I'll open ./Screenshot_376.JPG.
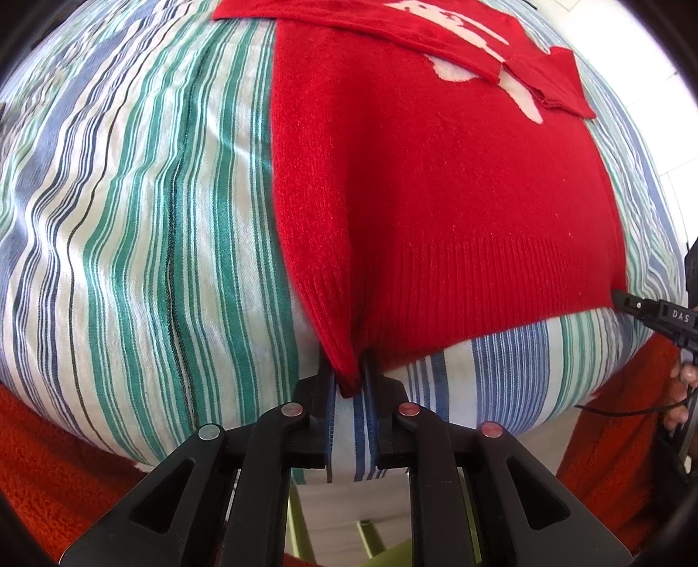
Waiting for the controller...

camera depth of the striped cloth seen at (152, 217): 9.4 centimetres
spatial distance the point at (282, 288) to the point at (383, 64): 14.5 centimetres
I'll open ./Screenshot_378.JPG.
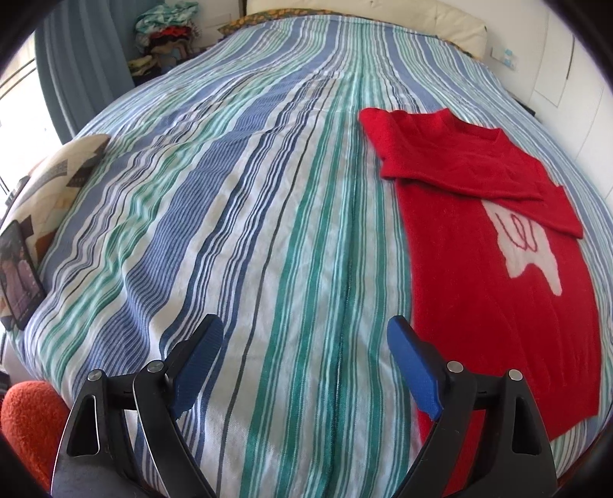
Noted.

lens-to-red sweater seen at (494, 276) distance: 15.1 centimetres
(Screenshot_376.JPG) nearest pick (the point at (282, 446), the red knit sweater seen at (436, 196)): the point at (282, 446)
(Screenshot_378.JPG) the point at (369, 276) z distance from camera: 15.6 centimetres
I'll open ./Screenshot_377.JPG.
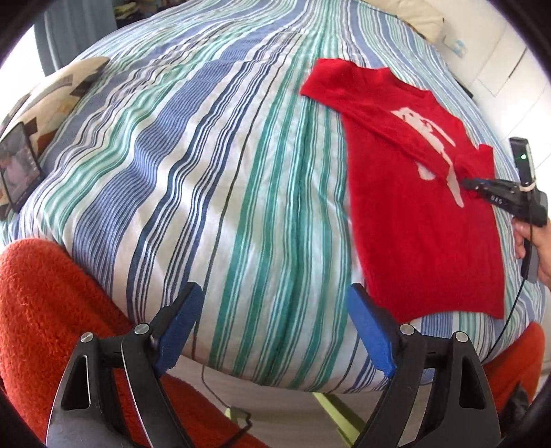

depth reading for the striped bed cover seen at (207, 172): 17.0 centimetres
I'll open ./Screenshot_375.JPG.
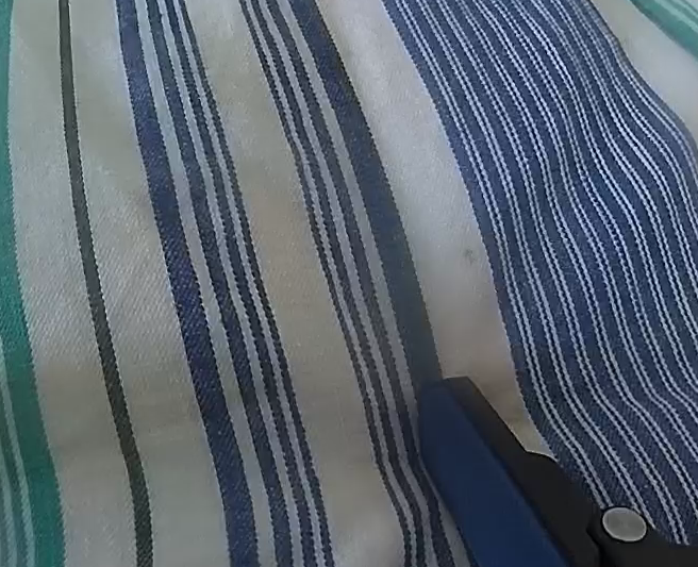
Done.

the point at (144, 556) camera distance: 8.8 centimetres
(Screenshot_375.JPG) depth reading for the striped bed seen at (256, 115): 12.3 centimetres
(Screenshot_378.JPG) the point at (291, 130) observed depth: 26.9 centimetres
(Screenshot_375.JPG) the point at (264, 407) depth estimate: 10.1 centimetres
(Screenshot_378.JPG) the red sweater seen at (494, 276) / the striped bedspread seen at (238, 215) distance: 22.6 centimetres
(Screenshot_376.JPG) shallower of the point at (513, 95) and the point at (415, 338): the point at (415, 338)
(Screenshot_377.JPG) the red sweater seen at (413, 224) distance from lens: 18.9 centimetres
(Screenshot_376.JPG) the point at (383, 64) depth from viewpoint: 12.0 centimetres
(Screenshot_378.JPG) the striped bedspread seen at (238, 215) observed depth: 19.0 centimetres
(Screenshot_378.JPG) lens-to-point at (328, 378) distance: 12.1 centimetres
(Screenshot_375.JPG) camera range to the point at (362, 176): 12.0 centimetres
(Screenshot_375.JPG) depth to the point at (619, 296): 11.4 centimetres
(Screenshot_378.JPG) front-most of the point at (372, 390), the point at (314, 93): the point at (372, 390)
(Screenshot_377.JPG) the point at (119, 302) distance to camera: 11.1 centimetres
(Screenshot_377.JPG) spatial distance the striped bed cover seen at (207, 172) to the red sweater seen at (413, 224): 21.0 centimetres
